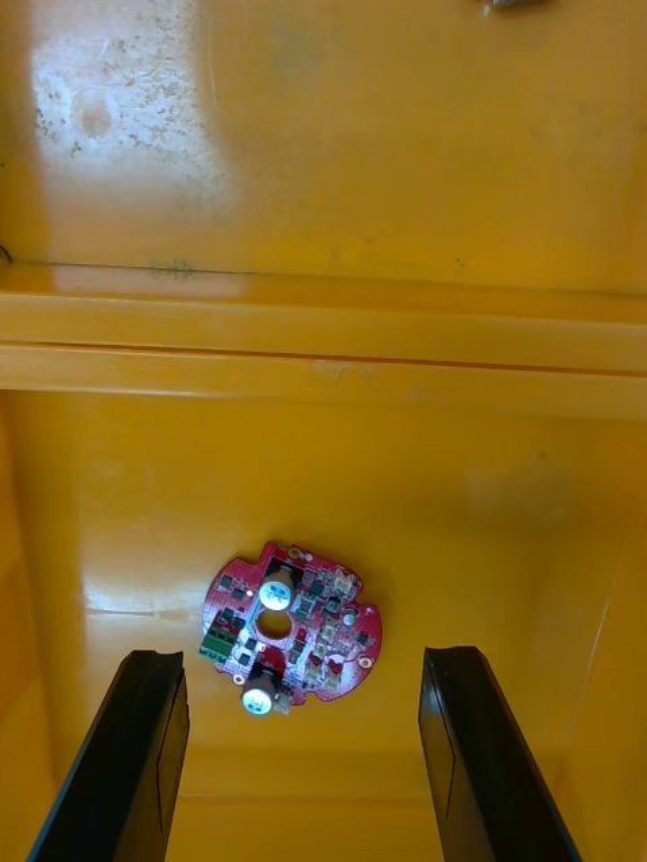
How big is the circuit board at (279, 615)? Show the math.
Physical span ≈ 9.1 cm
Endpoints: (234, 560), (345, 694)
Apparent span = √((345 − 234)² + (694 − 560)²) = 174 px
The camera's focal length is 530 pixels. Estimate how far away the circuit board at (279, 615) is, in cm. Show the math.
Depth = focal length × physical span ÷ apparent span = 530 × 9.1 ÷ 174 = 27.7 cm
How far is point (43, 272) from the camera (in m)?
0.217
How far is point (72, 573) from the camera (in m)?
0.269
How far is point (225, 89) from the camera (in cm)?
20.0
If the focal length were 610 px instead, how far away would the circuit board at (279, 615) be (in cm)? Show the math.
Depth = focal length × physical span ÷ apparent span = 610 × 9.1 ÷ 174 = 31.9 cm
